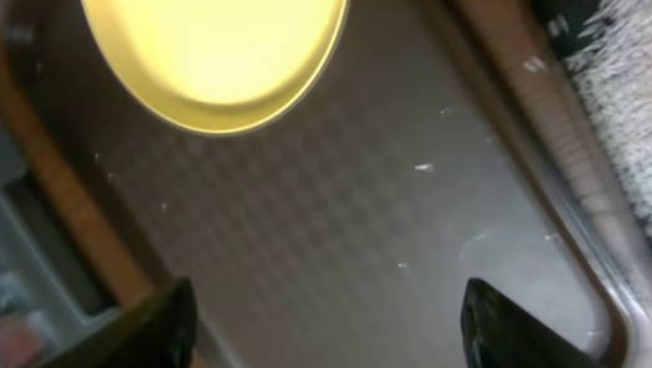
Please report the distance between the lens and the point at (265, 118).
Answer: 23.6 centimetres
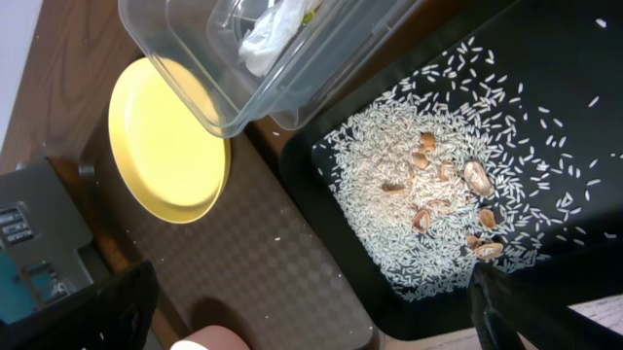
Please report the distance between the lens and the point at (466, 304).
Answer: 24.4 centimetres
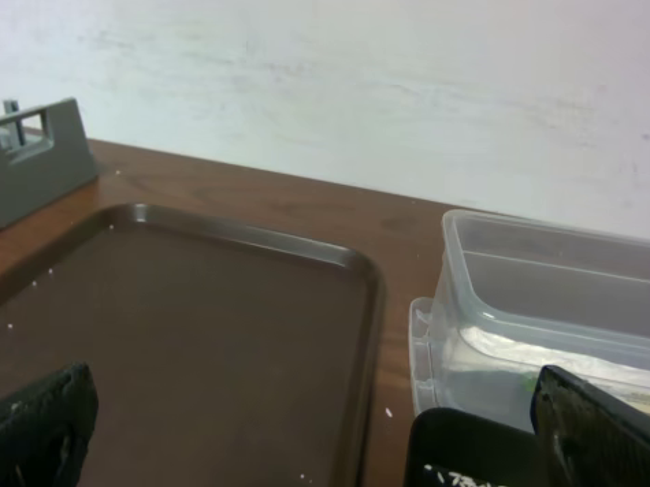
Please report the distance between the lens and the point at (448, 30).
Answer: 51.2 centimetres
